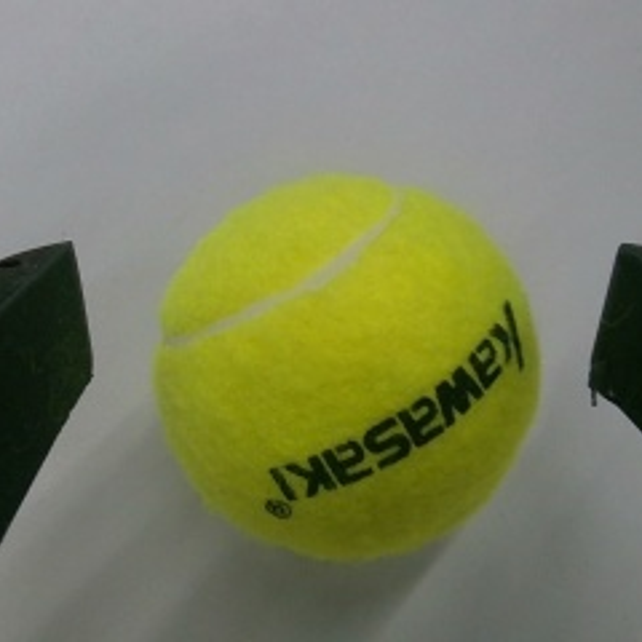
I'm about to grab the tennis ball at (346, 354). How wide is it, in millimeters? 56 mm
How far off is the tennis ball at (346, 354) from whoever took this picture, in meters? 0.073 m
